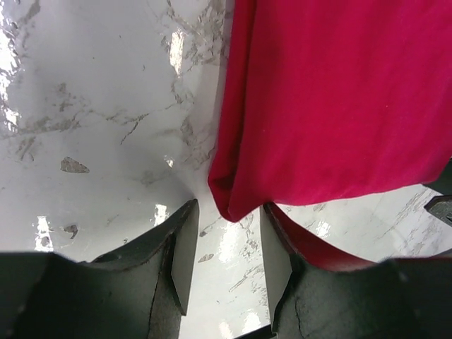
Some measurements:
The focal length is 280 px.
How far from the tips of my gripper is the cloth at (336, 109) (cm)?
7.7 cm
